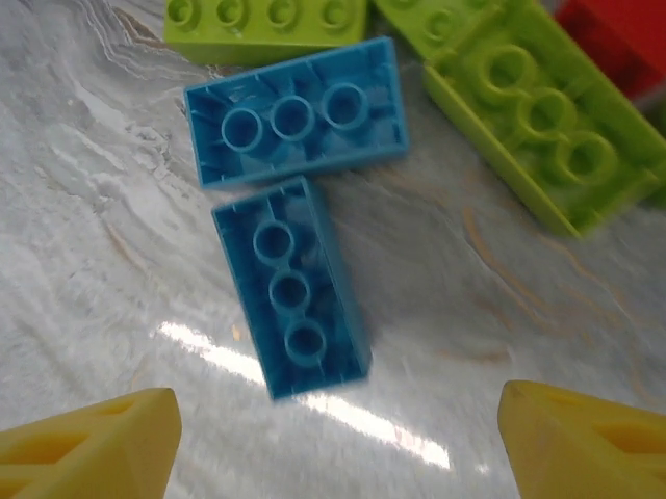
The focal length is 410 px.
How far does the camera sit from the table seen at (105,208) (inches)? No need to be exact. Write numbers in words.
Six inches
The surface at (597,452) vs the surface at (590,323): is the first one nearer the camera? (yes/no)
Yes
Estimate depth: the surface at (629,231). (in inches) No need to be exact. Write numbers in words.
Five inches
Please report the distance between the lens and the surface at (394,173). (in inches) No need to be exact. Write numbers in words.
Five inches
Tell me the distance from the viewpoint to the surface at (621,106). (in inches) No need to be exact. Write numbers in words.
Four inches
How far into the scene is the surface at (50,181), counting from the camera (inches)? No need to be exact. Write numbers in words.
Six inches
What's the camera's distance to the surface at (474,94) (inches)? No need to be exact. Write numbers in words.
Five inches
